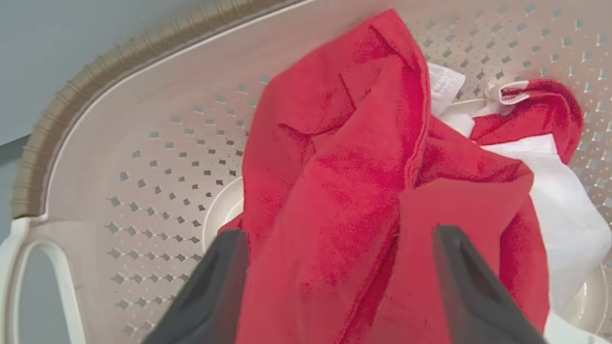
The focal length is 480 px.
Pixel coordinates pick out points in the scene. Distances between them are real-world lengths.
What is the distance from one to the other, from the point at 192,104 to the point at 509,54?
6.27 inches

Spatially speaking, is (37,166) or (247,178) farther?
(247,178)

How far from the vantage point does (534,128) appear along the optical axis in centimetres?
25.1

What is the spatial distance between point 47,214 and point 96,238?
0.091ft

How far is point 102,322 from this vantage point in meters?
0.203

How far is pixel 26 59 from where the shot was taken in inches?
9.44

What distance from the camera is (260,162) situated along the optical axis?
231 mm

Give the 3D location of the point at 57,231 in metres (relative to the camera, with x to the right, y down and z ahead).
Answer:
(-0.097, 0.024, 0.192)

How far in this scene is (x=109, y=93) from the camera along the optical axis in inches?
7.62

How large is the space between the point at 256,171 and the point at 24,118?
6.33 inches

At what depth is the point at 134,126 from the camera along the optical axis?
213 mm

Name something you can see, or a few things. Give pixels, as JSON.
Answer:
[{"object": "clothes", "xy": [334, 204]}]

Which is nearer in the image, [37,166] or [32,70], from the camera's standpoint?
[37,166]

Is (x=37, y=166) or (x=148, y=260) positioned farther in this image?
(x=148, y=260)

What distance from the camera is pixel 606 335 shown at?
0.245 metres

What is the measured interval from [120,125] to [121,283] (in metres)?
0.071

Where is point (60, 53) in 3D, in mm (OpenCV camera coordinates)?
(-124, -60, 244)

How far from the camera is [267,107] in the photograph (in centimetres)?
22.4
